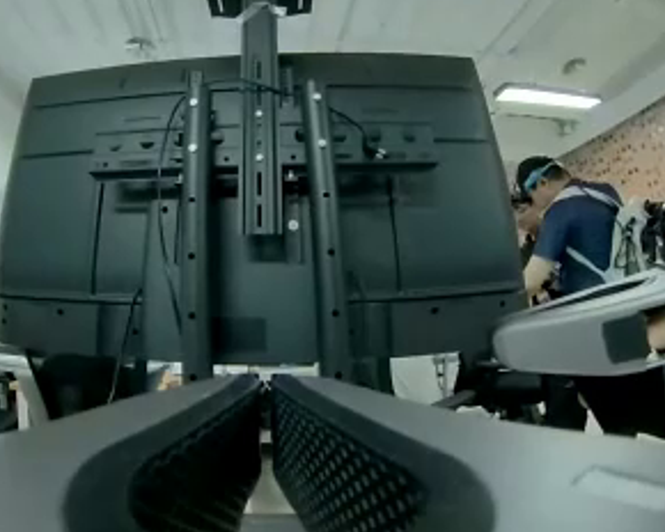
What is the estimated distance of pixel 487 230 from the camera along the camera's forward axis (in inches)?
28.04

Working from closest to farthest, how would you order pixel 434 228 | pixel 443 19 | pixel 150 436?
pixel 150 436, pixel 434 228, pixel 443 19

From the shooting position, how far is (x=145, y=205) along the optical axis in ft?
1.999

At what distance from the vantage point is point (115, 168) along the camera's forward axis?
52.7 centimetres

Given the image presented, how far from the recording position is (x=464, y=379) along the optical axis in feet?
7.424

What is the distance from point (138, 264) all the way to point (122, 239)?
0.064m

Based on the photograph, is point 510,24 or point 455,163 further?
point 510,24

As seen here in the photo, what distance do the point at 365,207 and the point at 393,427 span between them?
0.622 meters

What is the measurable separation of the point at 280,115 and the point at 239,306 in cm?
35.5

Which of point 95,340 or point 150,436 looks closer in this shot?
point 150,436

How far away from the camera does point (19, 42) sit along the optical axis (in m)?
1.497

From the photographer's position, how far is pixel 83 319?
1.801 feet

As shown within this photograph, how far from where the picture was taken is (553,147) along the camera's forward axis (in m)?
3.862

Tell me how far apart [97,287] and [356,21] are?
235.6 cm

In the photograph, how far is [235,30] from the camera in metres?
1.965

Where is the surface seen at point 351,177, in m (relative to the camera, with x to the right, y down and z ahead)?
(0.042, -0.176, 0.683)

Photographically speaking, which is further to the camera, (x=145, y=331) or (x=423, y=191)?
(x=423, y=191)

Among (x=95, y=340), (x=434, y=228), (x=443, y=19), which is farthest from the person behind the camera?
(x=443, y=19)

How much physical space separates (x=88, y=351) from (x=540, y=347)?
0.675m

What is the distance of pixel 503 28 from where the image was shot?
7.185 ft

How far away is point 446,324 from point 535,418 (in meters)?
2.070

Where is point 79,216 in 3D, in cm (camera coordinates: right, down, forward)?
(-51.8, -8.8, 58.4)

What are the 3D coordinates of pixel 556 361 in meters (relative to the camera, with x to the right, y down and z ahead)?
(0.107, 0.047, 0.159)
